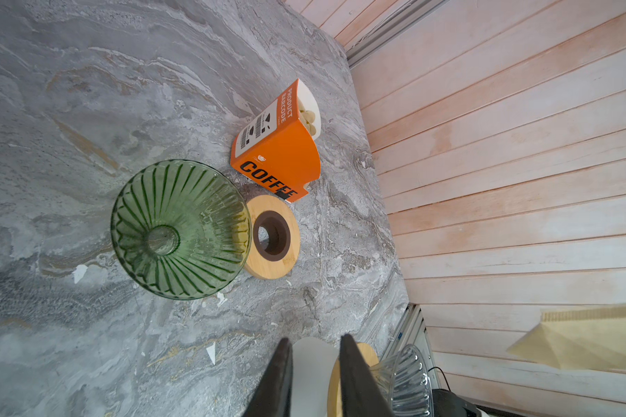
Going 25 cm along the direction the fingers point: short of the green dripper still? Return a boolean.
False
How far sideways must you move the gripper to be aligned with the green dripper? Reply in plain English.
13.3 cm left, more or less.
